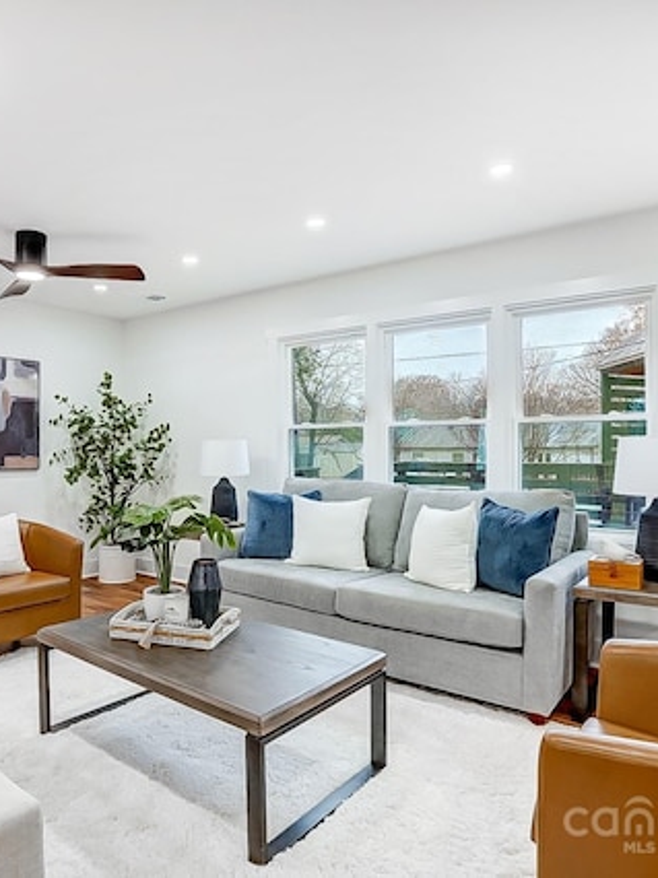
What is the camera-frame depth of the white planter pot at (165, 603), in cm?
259.8
